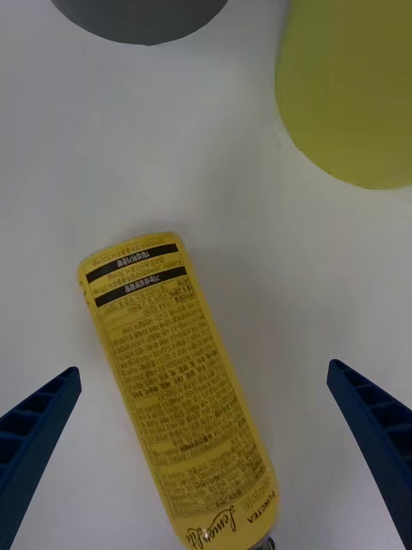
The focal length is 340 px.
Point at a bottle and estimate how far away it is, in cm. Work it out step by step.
Location: (171, 386)
Endpoints: (131, 421), (236, 379)
Apparent size = sqrt((236 - 131)^2 + (421 - 379)^2) = 113 px
Actual size ≈ 5.9 cm
Depth = focal length * actual size / apparent size = 340 * 5.9 / 113 = 17.8 cm
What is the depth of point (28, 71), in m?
0.238
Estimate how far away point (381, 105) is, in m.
0.160
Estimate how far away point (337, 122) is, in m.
0.193
